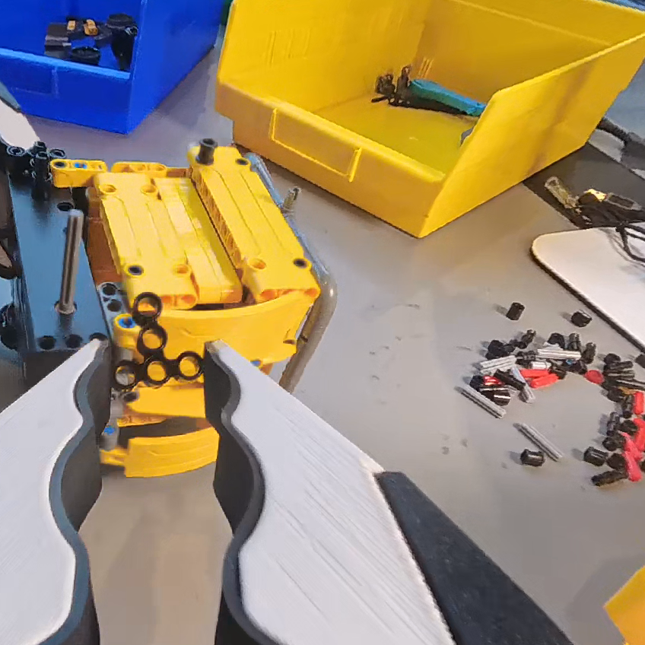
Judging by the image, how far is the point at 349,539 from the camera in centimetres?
8.3

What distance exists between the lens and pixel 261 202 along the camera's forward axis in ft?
0.78

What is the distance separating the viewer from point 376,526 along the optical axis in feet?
0.28

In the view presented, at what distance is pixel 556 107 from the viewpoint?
0.50 metres

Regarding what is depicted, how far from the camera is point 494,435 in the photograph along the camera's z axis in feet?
1.09

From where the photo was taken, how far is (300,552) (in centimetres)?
7.9

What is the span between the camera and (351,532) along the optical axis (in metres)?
0.08

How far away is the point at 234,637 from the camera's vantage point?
6.9 cm
